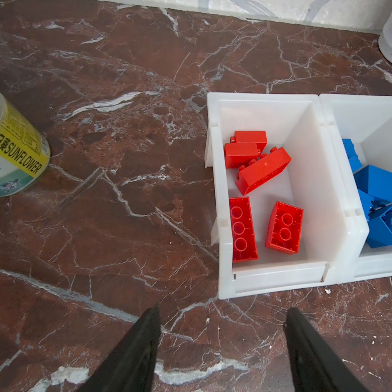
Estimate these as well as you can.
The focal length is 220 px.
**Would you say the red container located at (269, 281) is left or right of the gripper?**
right

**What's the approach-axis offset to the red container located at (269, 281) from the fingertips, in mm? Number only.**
88

